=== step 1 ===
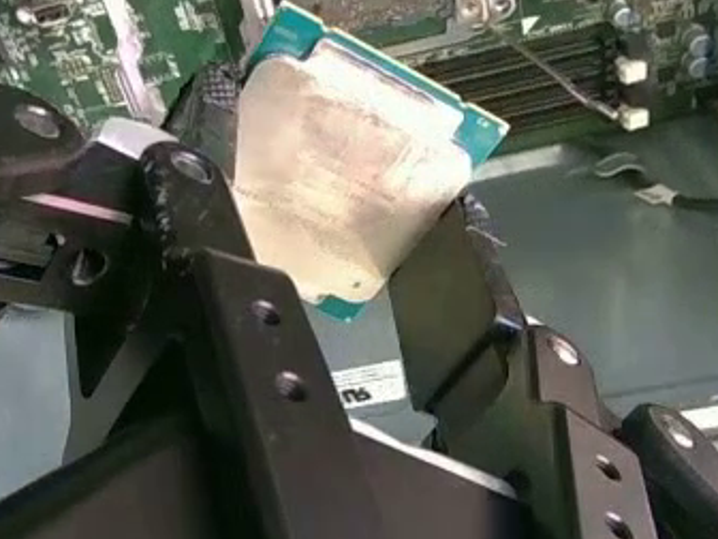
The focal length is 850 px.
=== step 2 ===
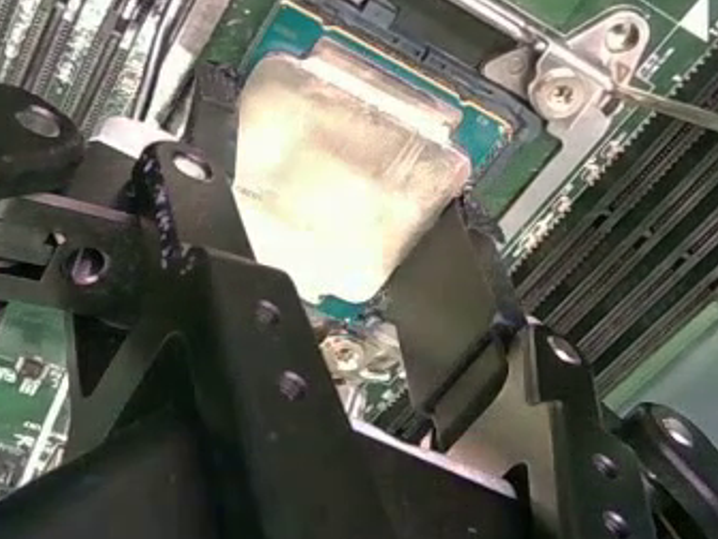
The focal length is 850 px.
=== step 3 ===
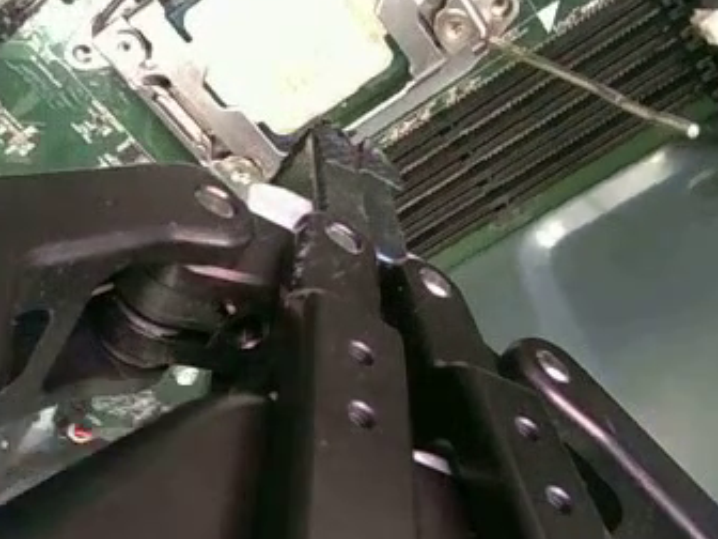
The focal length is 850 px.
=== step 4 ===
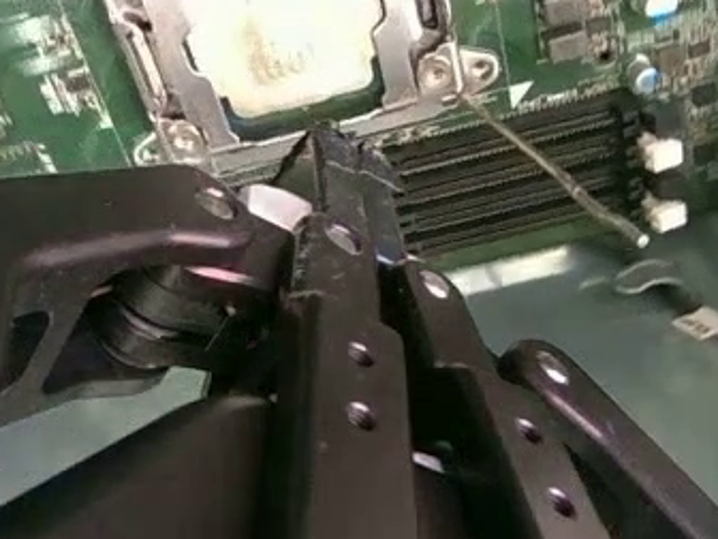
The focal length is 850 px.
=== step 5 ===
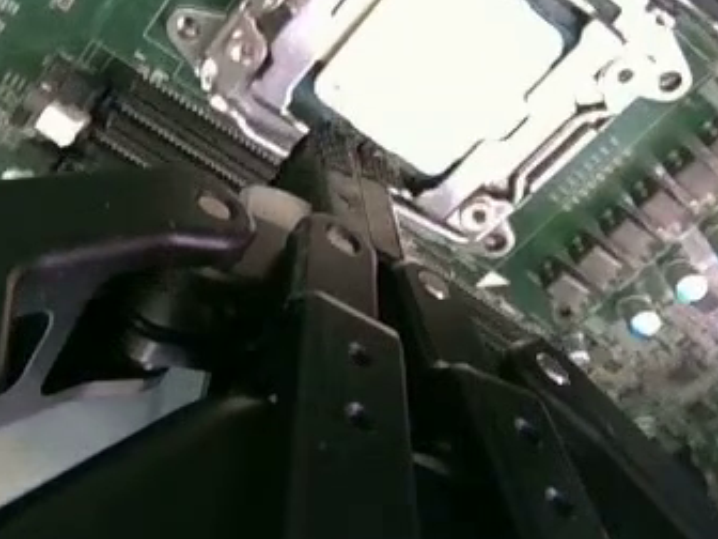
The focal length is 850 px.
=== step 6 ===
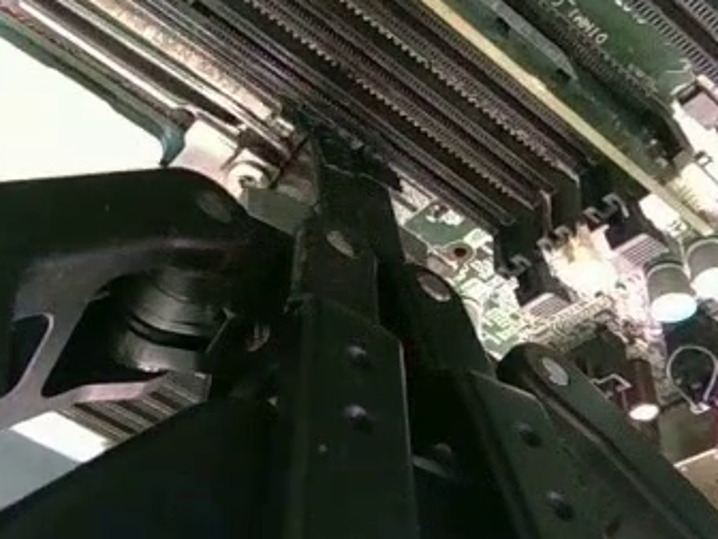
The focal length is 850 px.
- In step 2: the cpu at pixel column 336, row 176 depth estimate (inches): 5.8
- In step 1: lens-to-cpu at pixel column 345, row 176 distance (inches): 5.7
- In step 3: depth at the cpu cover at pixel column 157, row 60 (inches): 8.3
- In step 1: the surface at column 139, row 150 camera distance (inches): 4.6
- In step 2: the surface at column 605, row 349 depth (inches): 7.5
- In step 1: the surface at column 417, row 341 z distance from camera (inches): 5.7
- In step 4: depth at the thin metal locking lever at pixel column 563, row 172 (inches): 9.6
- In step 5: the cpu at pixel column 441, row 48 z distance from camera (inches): 7.1
